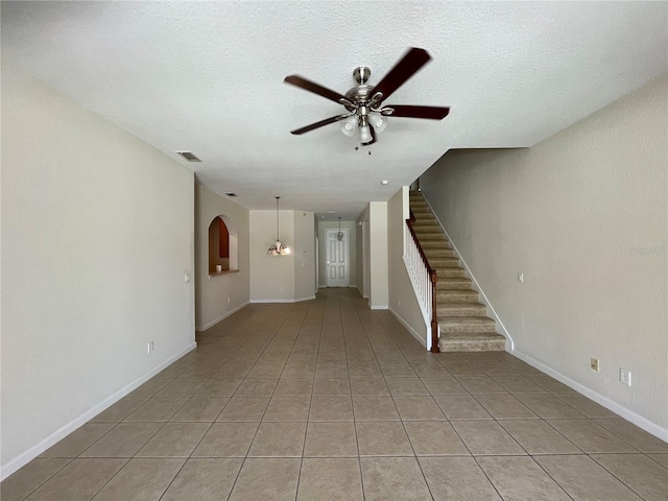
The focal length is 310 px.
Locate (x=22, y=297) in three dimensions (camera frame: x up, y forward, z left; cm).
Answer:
(-31, 203, 206)

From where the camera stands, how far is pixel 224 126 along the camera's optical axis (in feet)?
9.55

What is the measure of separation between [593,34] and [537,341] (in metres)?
3.08

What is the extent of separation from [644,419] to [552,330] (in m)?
1.06

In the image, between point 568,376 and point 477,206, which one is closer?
point 568,376

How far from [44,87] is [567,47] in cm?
349

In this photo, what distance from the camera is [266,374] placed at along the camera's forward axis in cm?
355

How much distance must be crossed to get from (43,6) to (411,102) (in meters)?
2.29

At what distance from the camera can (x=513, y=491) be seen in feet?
5.85

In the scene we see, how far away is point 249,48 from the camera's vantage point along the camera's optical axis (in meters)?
1.81

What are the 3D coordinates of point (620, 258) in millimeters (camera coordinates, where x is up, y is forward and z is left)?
(-65, 2533, -2368)

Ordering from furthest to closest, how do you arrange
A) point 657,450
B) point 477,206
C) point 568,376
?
point 477,206 → point 568,376 → point 657,450

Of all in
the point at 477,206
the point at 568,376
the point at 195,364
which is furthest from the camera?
the point at 477,206

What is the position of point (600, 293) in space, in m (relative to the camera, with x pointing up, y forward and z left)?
(-0.38, 2.72, -2.37)

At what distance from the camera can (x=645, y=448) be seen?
2.14m

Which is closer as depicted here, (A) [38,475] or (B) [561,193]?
(A) [38,475]

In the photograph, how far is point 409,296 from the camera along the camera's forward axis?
18.0 ft

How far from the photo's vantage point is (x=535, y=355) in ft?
11.9

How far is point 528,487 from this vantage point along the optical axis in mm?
1804

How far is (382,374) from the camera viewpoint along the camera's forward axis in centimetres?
352

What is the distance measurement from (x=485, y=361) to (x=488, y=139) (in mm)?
2681

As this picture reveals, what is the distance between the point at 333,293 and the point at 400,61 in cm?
915

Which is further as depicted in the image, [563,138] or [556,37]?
[563,138]
